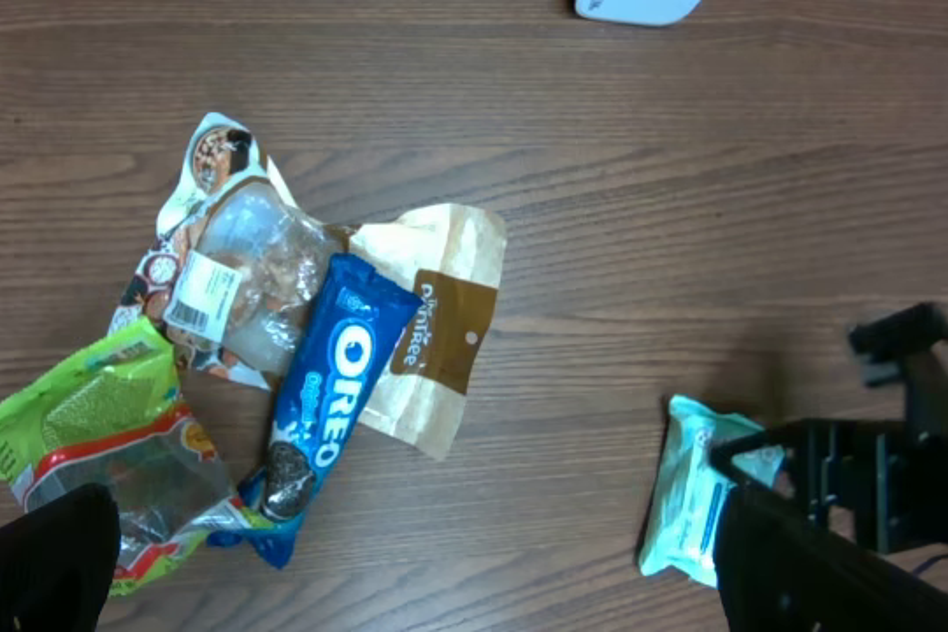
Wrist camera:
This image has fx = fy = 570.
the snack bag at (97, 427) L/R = left
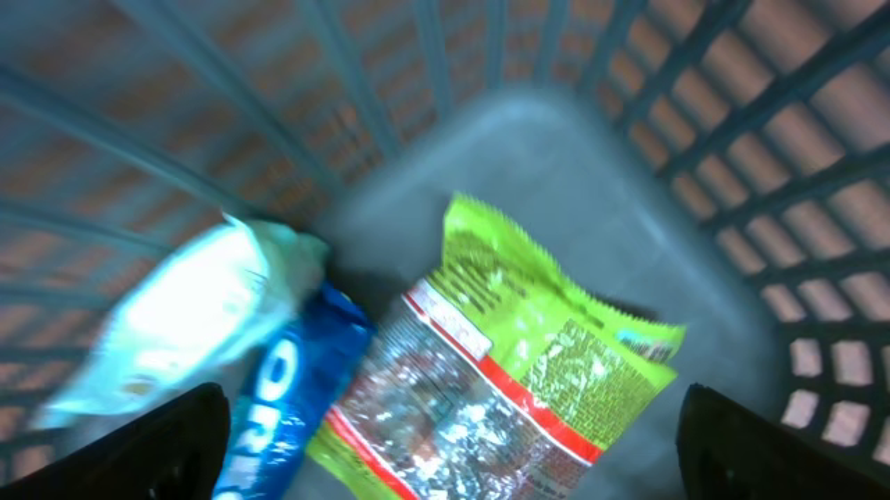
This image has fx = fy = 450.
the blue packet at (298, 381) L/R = left
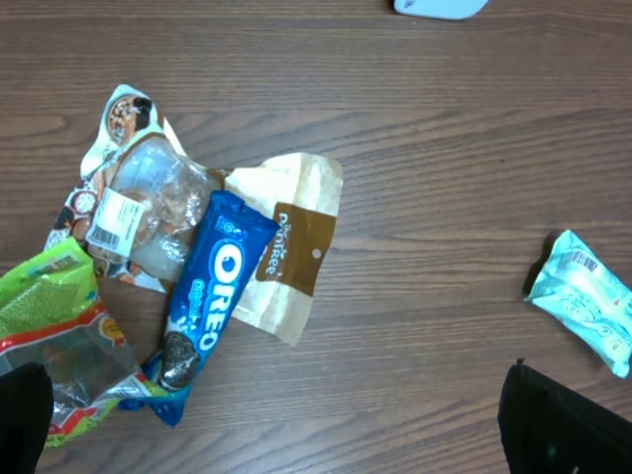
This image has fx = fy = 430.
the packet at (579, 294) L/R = right
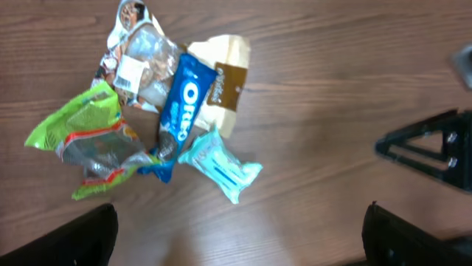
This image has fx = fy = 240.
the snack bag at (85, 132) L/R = left
